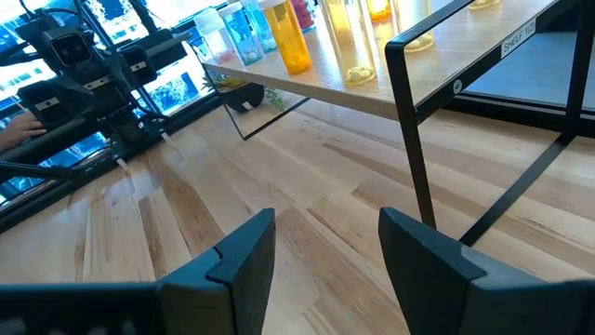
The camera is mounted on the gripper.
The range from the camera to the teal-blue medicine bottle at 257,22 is 13.4 inches.
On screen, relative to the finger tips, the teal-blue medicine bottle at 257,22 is higher.
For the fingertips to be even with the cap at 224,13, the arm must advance 10.0 inches.
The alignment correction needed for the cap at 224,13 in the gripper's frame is 3.7 inches left and 3.8 inches up.
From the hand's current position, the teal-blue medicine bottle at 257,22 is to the left.
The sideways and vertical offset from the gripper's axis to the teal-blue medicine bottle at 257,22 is 2.5 inches left and 3.6 inches up.
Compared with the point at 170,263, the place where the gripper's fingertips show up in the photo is higher.
